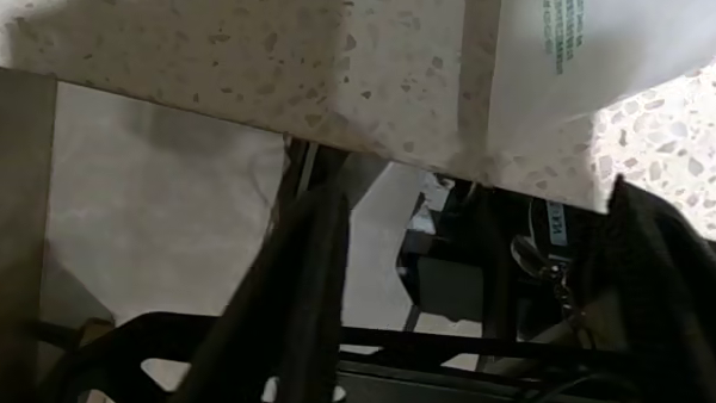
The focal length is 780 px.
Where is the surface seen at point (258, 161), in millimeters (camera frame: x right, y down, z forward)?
(-154, -62, 1235)

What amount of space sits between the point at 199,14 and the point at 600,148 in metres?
0.10

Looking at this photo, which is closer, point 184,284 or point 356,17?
point 356,17

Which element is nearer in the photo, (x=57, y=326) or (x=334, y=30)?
(x=334, y=30)

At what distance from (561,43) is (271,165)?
107.1cm

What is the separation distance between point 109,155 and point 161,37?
1109 mm

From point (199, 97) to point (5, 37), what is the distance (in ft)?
0.14

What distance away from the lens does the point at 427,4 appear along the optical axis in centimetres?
17.1

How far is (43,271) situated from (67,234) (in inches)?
3.61

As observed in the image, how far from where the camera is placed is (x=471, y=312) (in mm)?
1033

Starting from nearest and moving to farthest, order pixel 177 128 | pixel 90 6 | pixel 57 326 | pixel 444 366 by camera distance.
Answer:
pixel 90 6 → pixel 444 366 → pixel 177 128 → pixel 57 326

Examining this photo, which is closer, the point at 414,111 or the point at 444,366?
the point at 414,111

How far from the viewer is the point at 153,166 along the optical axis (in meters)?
1.24

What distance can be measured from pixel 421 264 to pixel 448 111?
0.85 meters

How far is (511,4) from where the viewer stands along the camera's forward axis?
17.1 cm

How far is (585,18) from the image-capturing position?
170 mm

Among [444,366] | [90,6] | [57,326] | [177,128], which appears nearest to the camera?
[90,6]

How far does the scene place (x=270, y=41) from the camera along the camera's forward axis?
175 millimetres

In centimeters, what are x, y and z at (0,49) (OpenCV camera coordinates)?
(-7.7, -3.3, 17.5)

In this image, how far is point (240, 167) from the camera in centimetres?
124.4

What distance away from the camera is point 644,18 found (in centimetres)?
16.9

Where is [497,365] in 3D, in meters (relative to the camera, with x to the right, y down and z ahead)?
(0.064, 0.075, 0.351)

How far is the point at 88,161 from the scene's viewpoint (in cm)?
123.5
